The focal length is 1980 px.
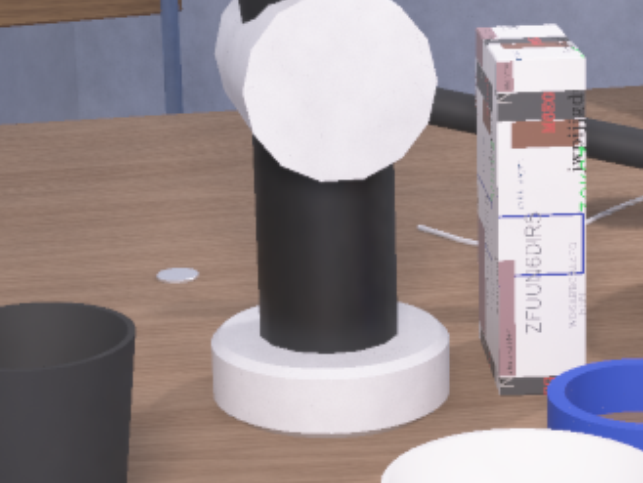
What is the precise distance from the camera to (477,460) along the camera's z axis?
0.871 metres

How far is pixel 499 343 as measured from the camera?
98.6cm

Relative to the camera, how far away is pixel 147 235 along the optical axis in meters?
1.284

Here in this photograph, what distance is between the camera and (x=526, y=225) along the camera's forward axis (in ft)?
3.177

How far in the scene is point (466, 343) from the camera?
107.0 cm

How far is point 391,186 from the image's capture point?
3.139 ft
